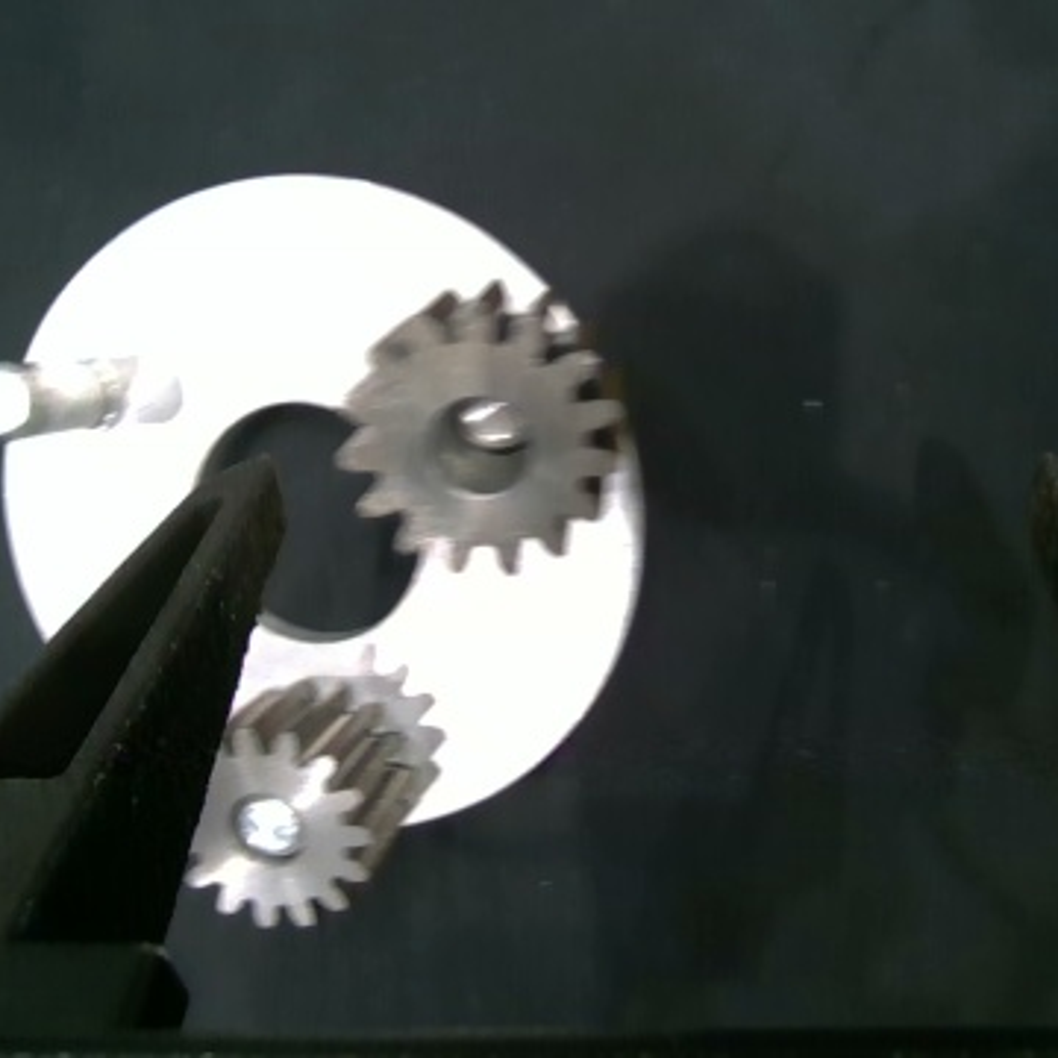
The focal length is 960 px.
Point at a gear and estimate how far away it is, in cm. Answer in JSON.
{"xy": [471, 409], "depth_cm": 15.2}
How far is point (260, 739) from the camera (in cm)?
17.6
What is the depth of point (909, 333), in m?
0.18
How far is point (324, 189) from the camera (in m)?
0.18
